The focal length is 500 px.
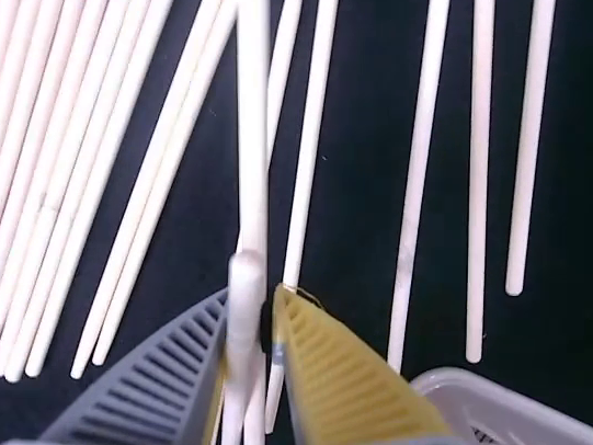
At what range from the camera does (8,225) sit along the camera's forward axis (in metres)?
0.163

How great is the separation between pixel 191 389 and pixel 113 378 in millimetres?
15

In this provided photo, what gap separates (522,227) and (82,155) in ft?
0.490

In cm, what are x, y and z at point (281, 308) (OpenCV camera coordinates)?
(-0.4, 2.1, 12.4)

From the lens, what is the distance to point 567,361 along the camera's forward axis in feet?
0.657

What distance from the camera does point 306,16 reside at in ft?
0.494

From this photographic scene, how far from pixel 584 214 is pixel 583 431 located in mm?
97

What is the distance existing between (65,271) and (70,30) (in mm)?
79

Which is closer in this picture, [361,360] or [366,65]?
[361,360]

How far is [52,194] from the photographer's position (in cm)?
16.0

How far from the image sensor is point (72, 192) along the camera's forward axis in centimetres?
15.9

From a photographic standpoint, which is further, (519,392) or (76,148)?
(519,392)

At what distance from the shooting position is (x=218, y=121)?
16.1 cm

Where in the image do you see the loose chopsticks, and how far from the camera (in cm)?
(45, 163), 15.6 cm

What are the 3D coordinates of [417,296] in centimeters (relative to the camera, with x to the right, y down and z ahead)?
(4.4, 2.7, 18.5)

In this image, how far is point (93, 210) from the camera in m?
0.163

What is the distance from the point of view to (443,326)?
0.190 metres

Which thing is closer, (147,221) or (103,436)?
(103,436)
